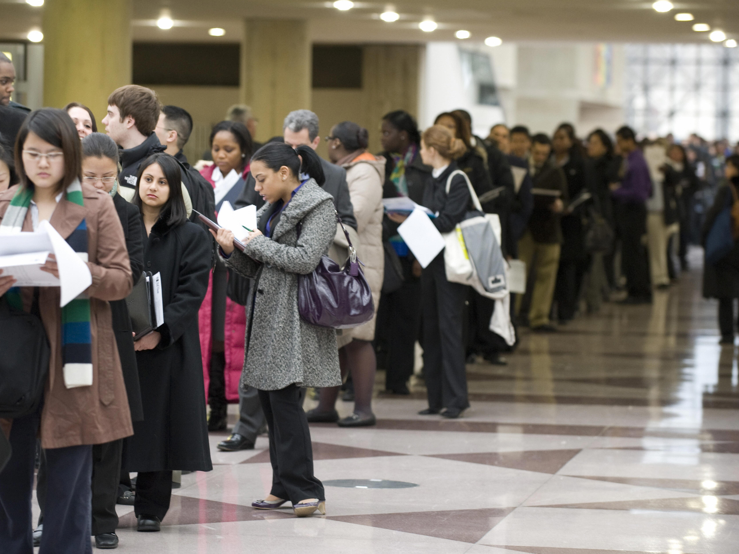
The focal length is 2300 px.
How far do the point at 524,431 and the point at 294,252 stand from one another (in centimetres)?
512

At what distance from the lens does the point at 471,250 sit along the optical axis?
1473cm

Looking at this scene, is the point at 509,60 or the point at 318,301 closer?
the point at 318,301

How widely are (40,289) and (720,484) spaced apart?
5.65 meters

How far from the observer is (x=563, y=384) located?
18.4 metres

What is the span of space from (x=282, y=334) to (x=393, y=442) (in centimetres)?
398

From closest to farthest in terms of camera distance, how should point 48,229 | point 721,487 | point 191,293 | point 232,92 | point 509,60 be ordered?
point 48,229, point 191,293, point 721,487, point 232,92, point 509,60

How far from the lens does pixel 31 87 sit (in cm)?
2187

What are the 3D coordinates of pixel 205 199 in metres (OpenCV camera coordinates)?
(-0.81, -0.38, 11.29)

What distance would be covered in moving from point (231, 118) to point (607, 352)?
15.5 feet

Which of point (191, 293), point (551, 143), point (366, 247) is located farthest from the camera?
point (551, 143)

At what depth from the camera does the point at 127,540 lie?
29.6ft

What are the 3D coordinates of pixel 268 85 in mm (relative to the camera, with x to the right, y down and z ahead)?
(-1285, -2444, 29374)

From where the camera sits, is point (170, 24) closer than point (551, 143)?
No

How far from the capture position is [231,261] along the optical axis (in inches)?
389

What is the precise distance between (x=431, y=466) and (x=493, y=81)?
45.2 metres

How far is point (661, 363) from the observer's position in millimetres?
20706

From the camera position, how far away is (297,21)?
95.9ft

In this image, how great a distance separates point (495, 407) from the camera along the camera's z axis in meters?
16.1

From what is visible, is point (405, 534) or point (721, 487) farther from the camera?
point (721, 487)

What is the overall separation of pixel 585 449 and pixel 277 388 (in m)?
4.22

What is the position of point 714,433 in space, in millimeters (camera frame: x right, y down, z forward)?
(2171, 985, 14487)

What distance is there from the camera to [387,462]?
12.4 metres
